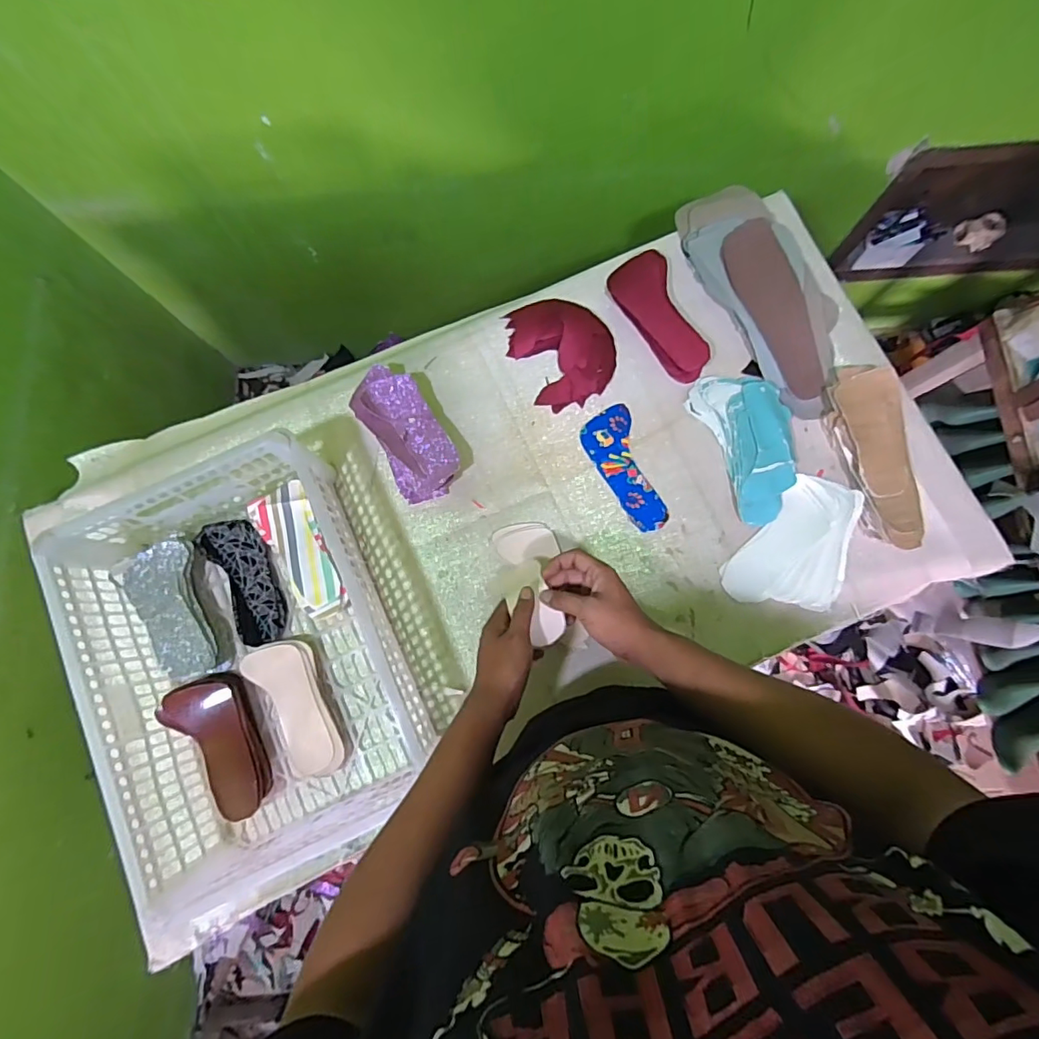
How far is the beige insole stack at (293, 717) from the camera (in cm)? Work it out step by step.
Edge pixels: (267, 644), (333, 774)
Actual size ≈ 18.5 cm
Size in pixels = √((333 − 267)² + (774 − 644)²) = 146 px
Focal length ≈ 520 px
Depth = focal length × actual size / size in pixels = 520 × 18.5 / 146 = 65.9 cm
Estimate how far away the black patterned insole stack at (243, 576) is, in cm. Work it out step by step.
Edge pixels: (219, 522), (277, 641)
Actual size ≈ 17.6 cm
Size in pixels = √((277 − 219)² + (641 − 522)²) = 132 px
Depth = focal length × actual size / size in pixels = 520 × 17.6 / 132 = 69.3 cm
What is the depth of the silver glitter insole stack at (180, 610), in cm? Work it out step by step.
Edge pixels: (148, 547), (203, 675)
Actual size ≈ 17.9 cm
Size in pixels = √((203 − 148)² + (675 − 547)²) = 139 px
Depth = focal length × actual size / size in pixels = 520 × 17.9 / 139 = 67.0 cm
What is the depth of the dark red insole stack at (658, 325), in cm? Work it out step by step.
Edge pixels: (622, 264), (700, 375)
Actual size ≈ 19.3 cm
Size in pixels = √((700 − 622)² + (375 − 264)²) = 136 px
Depth = focal length × actual size / size in pixels = 520 × 19.3 / 136 = 73.8 cm
